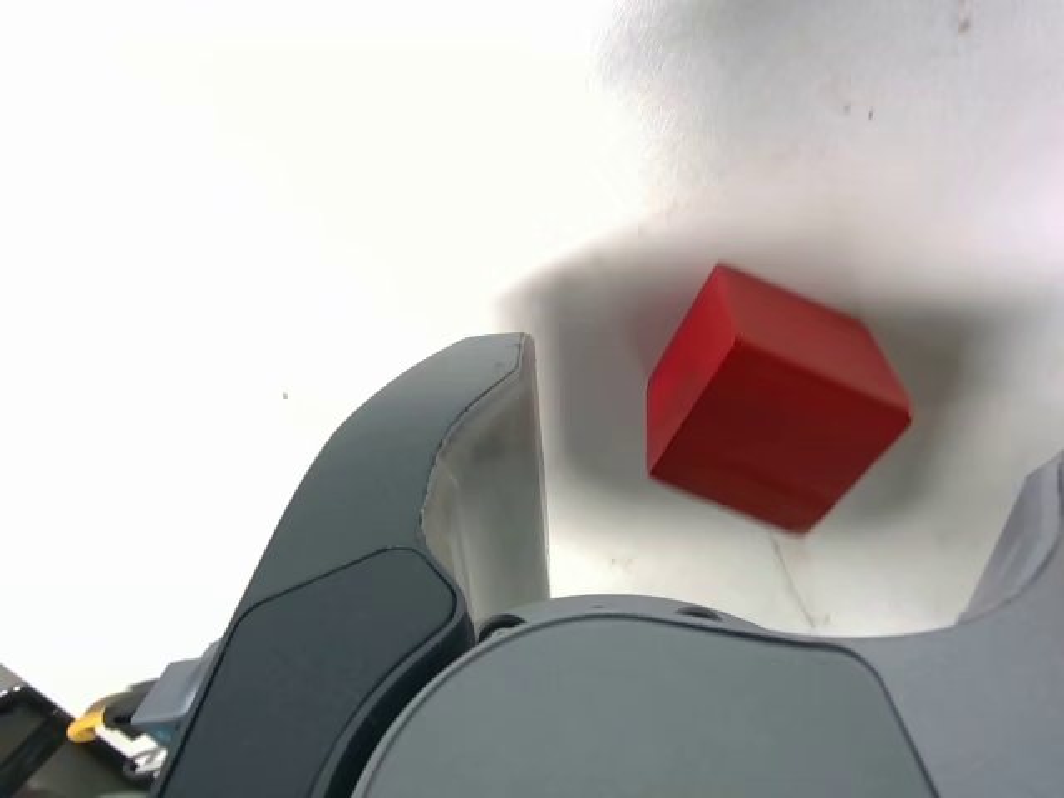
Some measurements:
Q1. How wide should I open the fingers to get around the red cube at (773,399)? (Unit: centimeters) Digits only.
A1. 6

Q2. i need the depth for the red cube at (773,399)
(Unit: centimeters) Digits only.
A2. 13

